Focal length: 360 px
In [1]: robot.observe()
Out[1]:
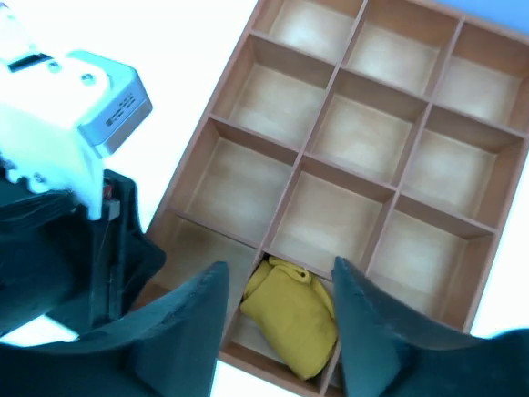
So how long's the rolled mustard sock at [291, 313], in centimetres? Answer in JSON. {"result_cm": 8.7}
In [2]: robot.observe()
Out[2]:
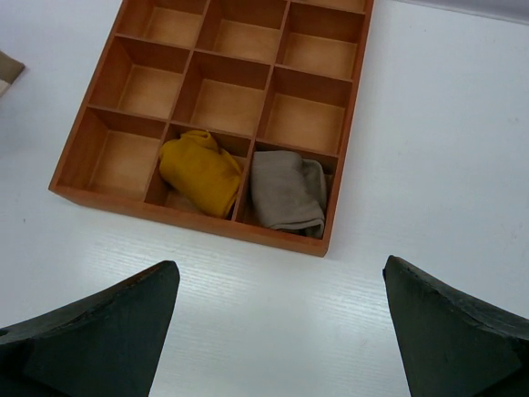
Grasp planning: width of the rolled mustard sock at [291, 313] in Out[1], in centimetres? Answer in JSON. {"result_cm": 6.0}
